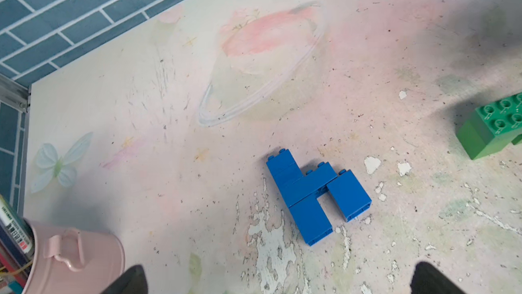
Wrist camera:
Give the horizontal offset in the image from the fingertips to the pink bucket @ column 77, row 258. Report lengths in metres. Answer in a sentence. The lateral move that lines the hand up with the pink bucket @ column 77, row 258 is 0.208 m left.
